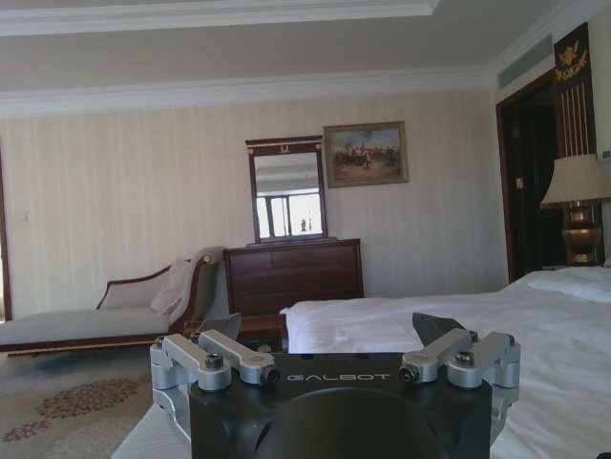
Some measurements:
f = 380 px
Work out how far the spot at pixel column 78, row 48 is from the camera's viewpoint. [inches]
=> 110.9 in
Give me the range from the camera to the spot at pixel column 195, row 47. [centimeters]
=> 295.9 cm
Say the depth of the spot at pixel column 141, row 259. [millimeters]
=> 3594 mm
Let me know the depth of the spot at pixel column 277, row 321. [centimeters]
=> 168.9 cm
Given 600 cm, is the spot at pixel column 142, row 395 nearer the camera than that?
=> yes
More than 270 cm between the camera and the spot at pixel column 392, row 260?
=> yes
